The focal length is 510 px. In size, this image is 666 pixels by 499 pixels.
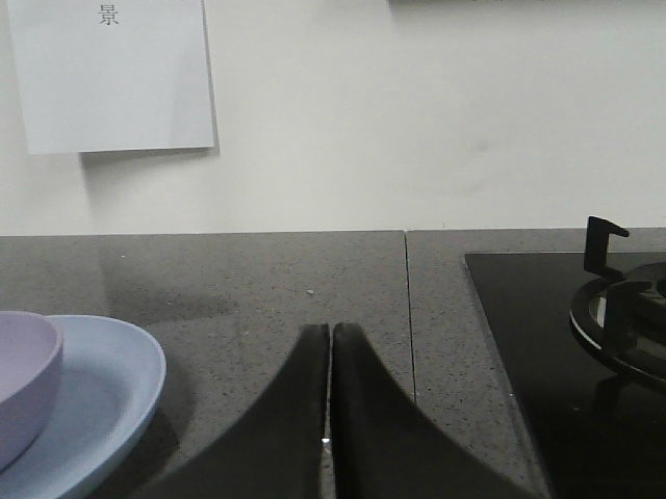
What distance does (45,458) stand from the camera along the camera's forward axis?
0.271m

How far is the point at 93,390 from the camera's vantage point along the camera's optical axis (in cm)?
32.7

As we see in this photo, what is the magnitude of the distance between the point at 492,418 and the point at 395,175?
0.371 m

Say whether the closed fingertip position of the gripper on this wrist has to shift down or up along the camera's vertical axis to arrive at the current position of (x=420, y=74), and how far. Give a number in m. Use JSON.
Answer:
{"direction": "up", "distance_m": 0.207}

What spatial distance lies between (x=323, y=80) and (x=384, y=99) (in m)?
0.074

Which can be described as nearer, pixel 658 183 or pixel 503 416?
pixel 503 416

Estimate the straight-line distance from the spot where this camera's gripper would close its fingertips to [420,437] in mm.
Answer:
49

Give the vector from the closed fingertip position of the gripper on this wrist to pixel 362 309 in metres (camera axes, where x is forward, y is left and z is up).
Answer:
(0.313, -0.028, -0.035)

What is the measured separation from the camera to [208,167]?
646mm

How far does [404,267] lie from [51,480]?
13.76 inches

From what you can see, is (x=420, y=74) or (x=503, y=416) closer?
(x=503, y=416)

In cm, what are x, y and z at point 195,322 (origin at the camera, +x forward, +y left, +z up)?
(42.8, 11.1, -7.6)

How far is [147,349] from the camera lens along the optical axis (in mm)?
336

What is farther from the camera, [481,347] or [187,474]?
[481,347]

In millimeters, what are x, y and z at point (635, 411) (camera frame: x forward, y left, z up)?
(284, -167, -99)

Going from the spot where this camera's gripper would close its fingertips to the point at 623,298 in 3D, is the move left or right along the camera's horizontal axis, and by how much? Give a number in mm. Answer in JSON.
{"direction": "right", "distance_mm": 177}

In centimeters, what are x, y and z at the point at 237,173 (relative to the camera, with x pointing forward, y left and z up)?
(64.4, 11.4, 7.3)

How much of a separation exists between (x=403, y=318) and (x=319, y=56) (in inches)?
12.96

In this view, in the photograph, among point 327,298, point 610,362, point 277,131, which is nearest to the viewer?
point 610,362

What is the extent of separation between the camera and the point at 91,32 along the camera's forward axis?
58.8 cm

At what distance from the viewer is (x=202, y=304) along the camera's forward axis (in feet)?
1.520

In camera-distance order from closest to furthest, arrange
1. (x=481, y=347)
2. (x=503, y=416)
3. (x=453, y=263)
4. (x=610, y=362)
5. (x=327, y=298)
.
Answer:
(x=503, y=416), (x=610, y=362), (x=481, y=347), (x=327, y=298), (x=453, y=263)

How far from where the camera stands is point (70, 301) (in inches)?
19.13

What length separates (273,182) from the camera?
2.107 feet

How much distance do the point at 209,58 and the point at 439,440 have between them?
0.601m

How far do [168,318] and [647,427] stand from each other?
34.8 centimetres

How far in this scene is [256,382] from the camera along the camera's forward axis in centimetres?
33.8
